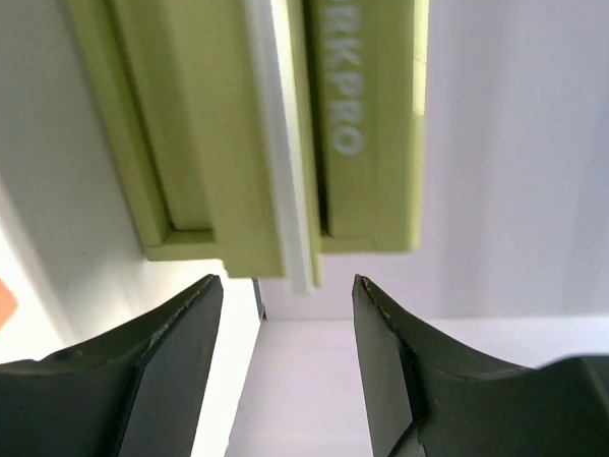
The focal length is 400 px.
Input: Pixel (598, 248) vs pixel (326, 146): is the first one farther from the camera?
Output: yes
Input: Pixel (358, 220) vs pixel (520, 147): is the first one farther from the camera?
Output: no
Input: Pixel (75, 112) vs pixel (242, 282): is the first one farther from the camera?
Output: no
